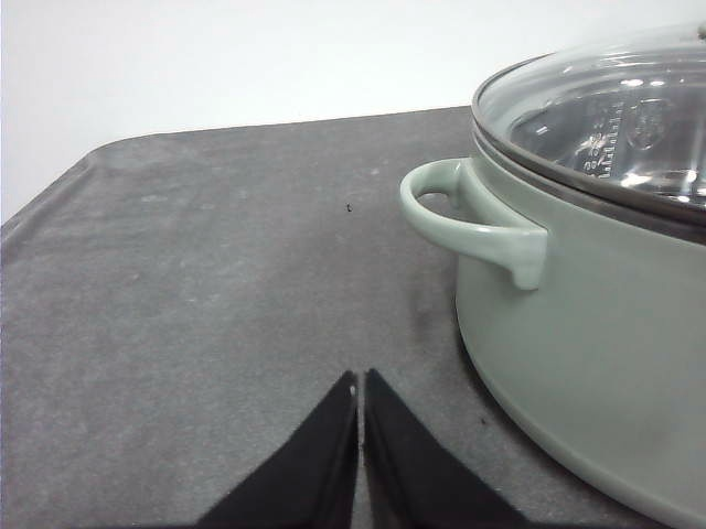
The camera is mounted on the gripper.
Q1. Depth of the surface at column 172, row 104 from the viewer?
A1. about 703 mm

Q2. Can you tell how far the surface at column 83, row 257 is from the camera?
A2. about 438 mm

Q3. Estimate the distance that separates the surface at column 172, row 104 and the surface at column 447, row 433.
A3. about 628 mm

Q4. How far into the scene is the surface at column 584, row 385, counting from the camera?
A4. about 184 mm

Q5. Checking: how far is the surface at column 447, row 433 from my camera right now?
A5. about 255 mm

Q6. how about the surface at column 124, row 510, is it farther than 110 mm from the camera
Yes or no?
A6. yes

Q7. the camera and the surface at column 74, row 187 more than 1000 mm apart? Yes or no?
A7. no

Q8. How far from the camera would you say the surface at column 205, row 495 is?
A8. about 238 mm

